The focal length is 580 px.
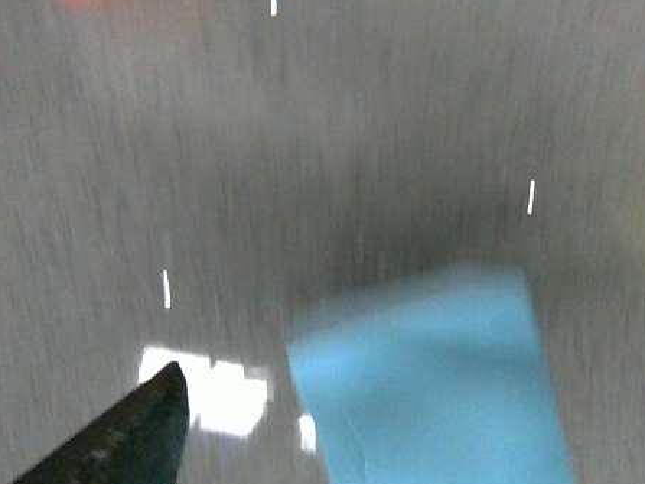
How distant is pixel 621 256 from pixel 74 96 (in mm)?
246

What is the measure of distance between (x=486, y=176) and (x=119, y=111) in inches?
6.25

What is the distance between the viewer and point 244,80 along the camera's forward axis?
25.2 centimetres

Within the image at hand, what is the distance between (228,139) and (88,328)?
9.9 cm

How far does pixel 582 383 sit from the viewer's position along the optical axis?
24.9cm

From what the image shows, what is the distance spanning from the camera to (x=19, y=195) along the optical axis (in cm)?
24.7

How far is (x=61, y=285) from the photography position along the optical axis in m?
0.246

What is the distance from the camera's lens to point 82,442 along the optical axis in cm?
7.8

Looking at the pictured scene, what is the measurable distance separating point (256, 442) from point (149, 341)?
63 millimetres

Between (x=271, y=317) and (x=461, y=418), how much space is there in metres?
0.132

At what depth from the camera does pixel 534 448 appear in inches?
5.09

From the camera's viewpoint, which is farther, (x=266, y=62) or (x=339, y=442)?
(x=266, y=62)

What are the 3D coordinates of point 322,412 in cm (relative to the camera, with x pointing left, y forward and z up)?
(0.0, 12.8, -3.8)

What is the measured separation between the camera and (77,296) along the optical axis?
0.807 feet

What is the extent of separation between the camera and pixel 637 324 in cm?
25.1

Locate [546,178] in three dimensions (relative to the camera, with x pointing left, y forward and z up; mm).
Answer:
(-100, 252, 28)

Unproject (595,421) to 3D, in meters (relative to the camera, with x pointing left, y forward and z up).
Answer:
(-0.125, 0.249, -0.082)

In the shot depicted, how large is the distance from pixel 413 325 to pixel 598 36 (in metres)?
0.196

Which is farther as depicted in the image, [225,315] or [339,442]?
[225,315]

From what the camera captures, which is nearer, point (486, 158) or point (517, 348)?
point (517, 348)

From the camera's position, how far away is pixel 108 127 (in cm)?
24.9
